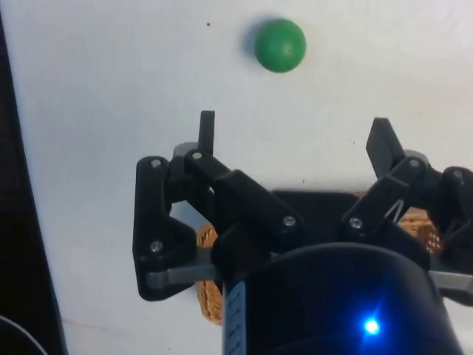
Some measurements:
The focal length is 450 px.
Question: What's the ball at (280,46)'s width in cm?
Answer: Around 4.3cm

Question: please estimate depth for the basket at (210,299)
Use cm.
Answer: Around 54.2cm

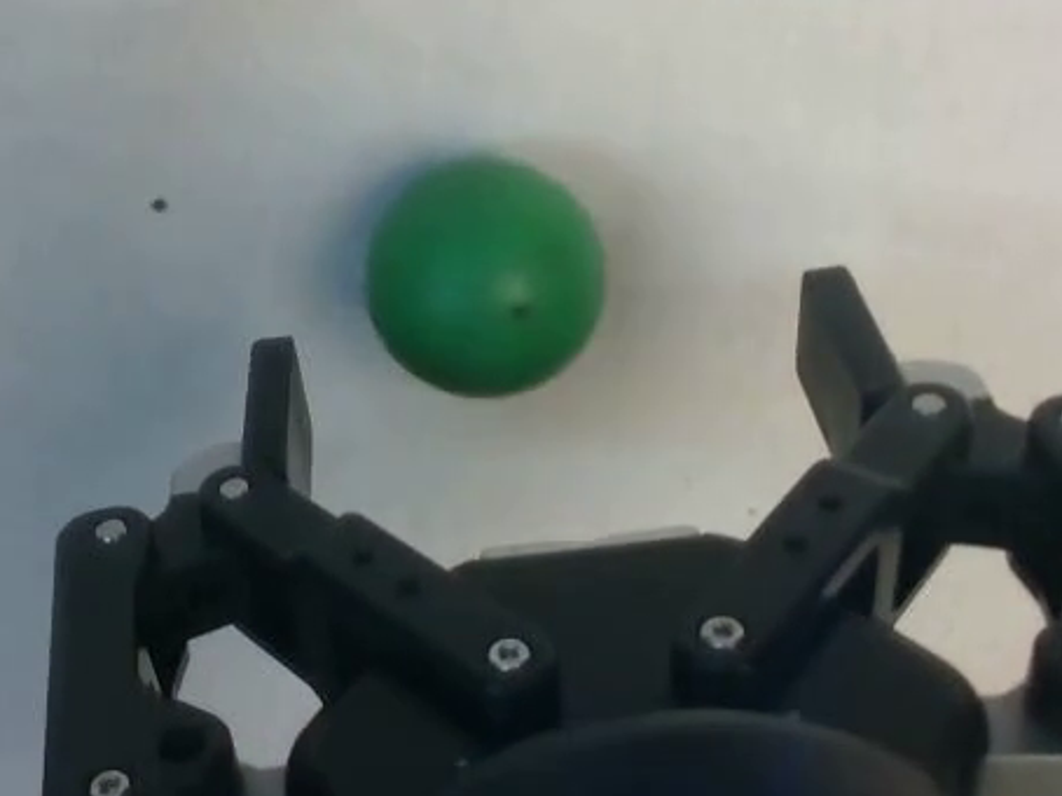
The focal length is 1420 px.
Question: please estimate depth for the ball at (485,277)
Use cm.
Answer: Around 24.1cm

